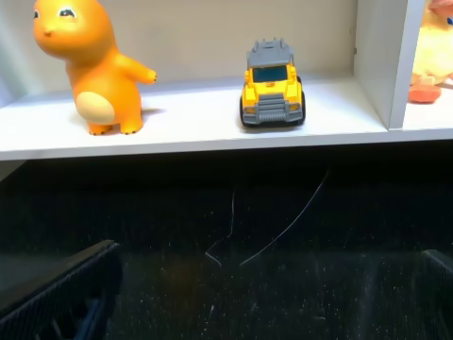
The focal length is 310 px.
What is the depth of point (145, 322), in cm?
24.6
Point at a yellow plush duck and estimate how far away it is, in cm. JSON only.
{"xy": [440, 46], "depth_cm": 31.6}
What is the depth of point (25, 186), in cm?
43.9
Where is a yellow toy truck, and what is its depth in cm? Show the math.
Pixel: (272, 100)
Endpoints: (244, 83), (300, 81)
Size in the image = √((300 - 244)² + (83 - 81)²) = 56 px
Actual size ≈ 5.3 cm
Distance = focal length · actual size / size in the image = 310 · 5.3 / 56 = 29.3 cm
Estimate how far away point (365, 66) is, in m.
0.355
